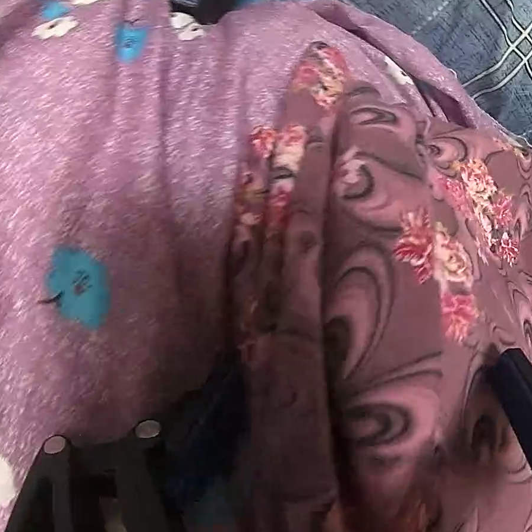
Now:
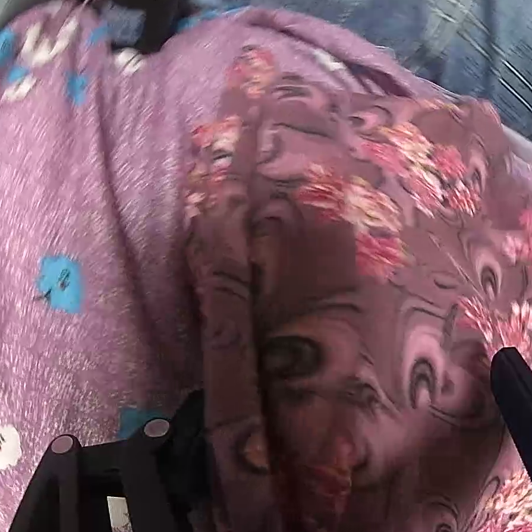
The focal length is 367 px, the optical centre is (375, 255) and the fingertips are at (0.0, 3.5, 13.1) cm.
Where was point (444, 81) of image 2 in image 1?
[501, 116]
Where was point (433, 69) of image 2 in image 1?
[492, 101]
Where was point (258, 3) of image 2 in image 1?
out of view
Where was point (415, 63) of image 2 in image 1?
[475, 90]
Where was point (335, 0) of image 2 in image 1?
[413, 10]
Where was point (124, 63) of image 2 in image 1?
[180, 27]
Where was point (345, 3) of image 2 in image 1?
[421, 16]
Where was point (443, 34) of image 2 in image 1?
[510, 67]
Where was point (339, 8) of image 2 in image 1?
[415, 19]
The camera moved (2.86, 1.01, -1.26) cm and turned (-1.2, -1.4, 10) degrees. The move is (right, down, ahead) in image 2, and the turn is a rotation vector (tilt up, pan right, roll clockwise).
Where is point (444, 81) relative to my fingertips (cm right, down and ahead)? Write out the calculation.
In image 1: (501, 116)
Lens distortion: significant, but it mostly cancels in the depth
With the camera's turn undone = (501, 116) rotated by (1.2, 1.4, -10) degrees = (485, 85)
Disparity in x = 485 - 444 = 41 px
Pixels from centre = 485 - 375 = 110 px
Depth = (focal length · move right - pixels from centre · move ahead) / disparity = (367 · 2.86 - 110 · (-1.26)) / 41 = (1049.62 - (-138.6)) / 41 = 1188.22 / 41 = 29.0 cm
Right of the camera ≈ 6.0 cm
Down from the camera ≈ -15.1 cm
From the fingertips = (right, down, depth) - fingertips = (6.0, -15.1, 29.0) - (0.0, 3.5, 13.1) = (6.0, -18.6, 15.9) cm
Between the fingers? no
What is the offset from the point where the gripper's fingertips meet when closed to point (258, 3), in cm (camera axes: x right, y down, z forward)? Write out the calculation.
In image 1: out of view, so can't triangulate
Depth by eye ≈ 21.5 cm
Right of the camera ≈ -8.7 cm
Down from the camera ≈ -18.7 cm
From the fingertips = (right, down, depth) - fingertips = (-8.7, -18.7, 21.5) - (0.0, 3.5, 13.1) = (-8.7, -22.2, 8.4) cm
Between the fingers? no
